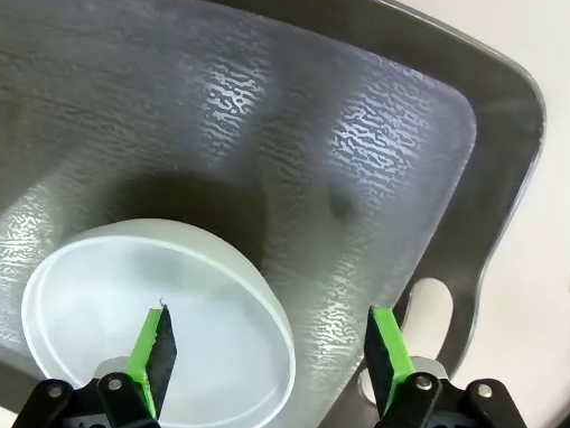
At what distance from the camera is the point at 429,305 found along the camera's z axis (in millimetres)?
204

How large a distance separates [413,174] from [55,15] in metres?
0.170

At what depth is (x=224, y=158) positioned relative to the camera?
0.168 meters

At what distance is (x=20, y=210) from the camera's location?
17.7cm

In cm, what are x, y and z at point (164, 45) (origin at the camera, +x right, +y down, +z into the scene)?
(-4.8, -6.7, 14.7)

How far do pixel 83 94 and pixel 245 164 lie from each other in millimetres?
77

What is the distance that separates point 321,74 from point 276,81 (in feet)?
0.060

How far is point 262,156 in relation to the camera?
168mm

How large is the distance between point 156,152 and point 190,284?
58 millimetres

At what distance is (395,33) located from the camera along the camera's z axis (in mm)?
132

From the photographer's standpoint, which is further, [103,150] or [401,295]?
[401,295]

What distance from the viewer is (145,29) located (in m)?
0.144

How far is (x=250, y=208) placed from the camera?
0.178 metres

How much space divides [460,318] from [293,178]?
100 mm

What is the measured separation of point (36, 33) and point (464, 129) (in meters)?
0.191

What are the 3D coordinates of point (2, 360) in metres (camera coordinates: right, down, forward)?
(-0.200, 0.105, 0.228)

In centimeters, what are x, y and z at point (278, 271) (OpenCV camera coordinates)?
(-0.3, 2.7, 19.0)

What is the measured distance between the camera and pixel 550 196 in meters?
0.180

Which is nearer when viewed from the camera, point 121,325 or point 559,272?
point 121,325

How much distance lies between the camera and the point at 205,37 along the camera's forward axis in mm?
147

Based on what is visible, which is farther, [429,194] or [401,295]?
[401,295]
